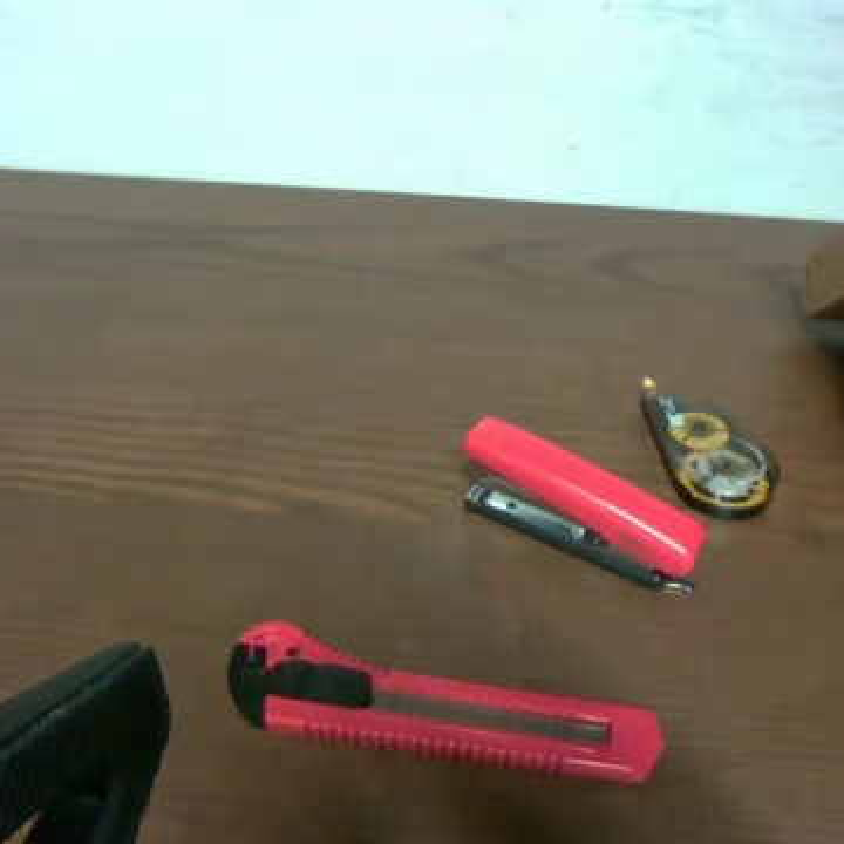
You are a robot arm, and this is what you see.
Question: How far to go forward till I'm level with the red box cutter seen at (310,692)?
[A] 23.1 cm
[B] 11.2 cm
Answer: [B] 11.2 cm

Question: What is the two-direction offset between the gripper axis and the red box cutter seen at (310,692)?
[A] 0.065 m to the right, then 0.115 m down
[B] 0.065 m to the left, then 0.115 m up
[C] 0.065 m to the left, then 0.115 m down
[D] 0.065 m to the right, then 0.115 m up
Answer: [C] 0.065 m to the left, then 0.115 m down

